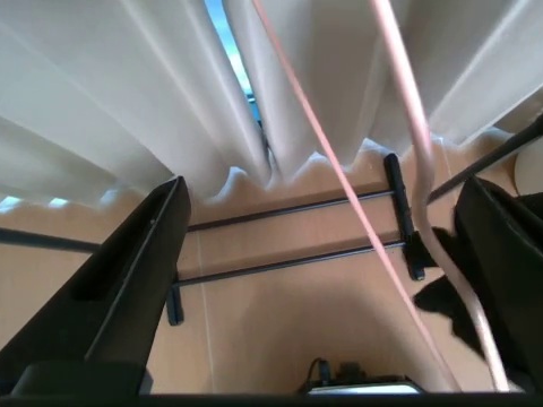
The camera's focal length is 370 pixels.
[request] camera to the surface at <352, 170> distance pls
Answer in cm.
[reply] About 122.3 centimeters.
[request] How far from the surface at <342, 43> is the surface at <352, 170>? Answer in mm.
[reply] About 642 millimeters, straight-line.
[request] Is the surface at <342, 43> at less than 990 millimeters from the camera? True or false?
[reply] true
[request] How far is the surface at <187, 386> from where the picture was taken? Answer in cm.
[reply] Close to 112.2 centimeters.
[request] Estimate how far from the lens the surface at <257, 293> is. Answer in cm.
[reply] About 116.5 centimeters.
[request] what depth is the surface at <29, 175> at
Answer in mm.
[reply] It's about 1024 millimeters away.
